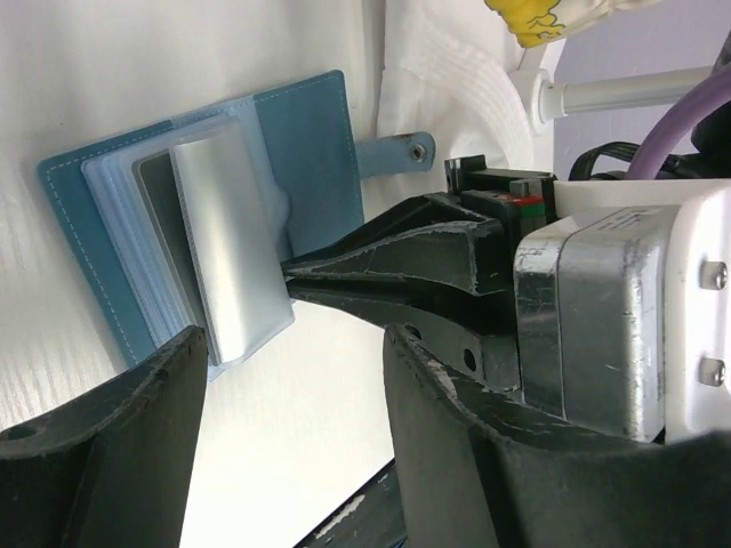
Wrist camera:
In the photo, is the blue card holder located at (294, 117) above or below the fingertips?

Above

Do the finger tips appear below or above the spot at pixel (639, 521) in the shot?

Above

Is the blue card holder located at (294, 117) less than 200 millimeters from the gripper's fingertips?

Yep

